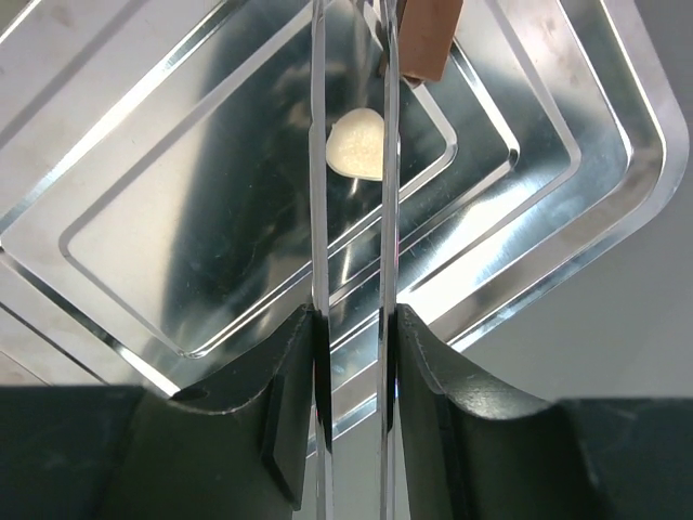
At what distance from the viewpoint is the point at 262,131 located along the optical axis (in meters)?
0.187

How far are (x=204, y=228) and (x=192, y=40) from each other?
0.080 m

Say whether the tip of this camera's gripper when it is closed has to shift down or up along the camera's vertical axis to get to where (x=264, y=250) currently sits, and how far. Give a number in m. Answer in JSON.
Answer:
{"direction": "up", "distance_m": 0.024}

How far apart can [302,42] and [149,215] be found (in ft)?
0.339

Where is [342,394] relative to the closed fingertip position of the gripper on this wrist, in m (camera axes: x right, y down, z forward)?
(-0.006, 0.057, 0.091)

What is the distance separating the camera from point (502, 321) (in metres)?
0.226

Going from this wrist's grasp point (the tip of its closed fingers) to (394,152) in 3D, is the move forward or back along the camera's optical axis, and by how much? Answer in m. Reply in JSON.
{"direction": "forward", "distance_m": 0.042}

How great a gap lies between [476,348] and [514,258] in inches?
2.23

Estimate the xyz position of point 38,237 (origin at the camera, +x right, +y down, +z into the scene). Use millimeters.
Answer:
(-147, -11, 195)

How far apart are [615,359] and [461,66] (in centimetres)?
19.3

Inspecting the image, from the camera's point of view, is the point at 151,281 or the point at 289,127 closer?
the point at 289,127

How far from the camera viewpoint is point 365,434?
25.5 centimetres

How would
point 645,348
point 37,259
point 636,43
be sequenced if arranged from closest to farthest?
point 636,43
point 37,259
point 645,348

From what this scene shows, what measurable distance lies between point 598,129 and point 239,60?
0.166m

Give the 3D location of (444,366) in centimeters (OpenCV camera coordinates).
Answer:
(2.0, 2.3, 9.0)

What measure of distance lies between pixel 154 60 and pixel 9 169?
0.082 meters

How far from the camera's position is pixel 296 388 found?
0.078m

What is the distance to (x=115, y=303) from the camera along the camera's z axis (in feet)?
0.693

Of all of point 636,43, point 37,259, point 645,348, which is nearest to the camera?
point 636,43

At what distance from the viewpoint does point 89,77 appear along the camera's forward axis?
17.3 centimetres

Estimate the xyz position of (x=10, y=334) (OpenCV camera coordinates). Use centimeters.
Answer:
(-17.4, 3.7, 21.2)

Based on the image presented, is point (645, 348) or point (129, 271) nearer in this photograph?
point (129, 271)

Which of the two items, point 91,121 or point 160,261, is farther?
point 160,261

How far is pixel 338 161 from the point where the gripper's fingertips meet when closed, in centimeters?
7.4

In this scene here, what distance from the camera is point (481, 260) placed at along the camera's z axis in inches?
8.58

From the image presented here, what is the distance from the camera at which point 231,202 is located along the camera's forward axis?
0.197 meters

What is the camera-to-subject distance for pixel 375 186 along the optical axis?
0.200 metres
